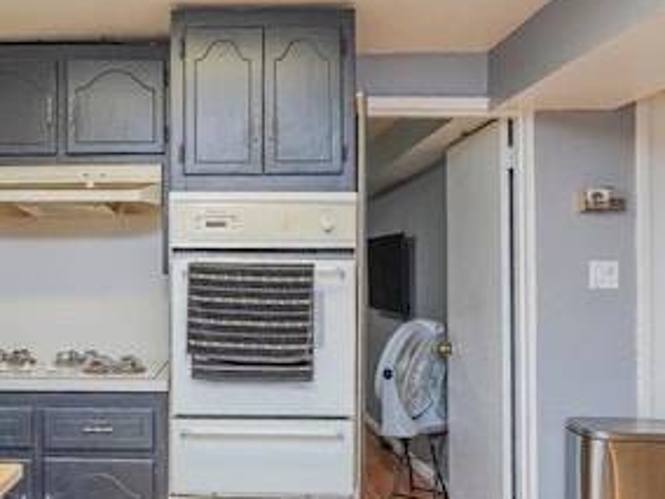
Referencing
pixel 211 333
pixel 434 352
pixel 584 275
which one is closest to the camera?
pixel 211 333

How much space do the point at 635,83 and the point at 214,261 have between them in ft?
5.31

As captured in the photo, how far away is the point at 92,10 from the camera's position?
2.61m

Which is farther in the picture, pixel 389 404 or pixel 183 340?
pixel 389 404

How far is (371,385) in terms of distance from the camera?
610 centimetres

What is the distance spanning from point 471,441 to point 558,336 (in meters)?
0.79

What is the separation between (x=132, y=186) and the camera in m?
2.81

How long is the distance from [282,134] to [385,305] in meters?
3.32

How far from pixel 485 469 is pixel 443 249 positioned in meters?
1.50

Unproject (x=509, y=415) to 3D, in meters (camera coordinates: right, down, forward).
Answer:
(0.73, 0.72, 3.48)

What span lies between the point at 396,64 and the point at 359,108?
75 centimetres

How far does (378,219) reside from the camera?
6457mm

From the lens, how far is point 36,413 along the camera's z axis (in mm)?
2557

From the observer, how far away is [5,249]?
3.15 meters

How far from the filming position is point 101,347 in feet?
10.4

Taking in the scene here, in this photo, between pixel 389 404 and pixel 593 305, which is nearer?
pixel 593 305

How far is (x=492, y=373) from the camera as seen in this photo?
361 cm

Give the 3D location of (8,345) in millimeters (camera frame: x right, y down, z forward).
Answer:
(-1403, 418, 3119)

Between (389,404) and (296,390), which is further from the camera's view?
(389,404)

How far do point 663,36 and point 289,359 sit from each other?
1.45 metres

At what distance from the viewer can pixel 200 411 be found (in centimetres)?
260

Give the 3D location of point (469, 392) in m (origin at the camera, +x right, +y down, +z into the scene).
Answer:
(0.64, 0.70, 3.91)

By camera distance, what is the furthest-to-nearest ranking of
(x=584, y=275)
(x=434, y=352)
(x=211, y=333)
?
(x=434, y=352) → (x=584, y=275) → (x=211, y=333)
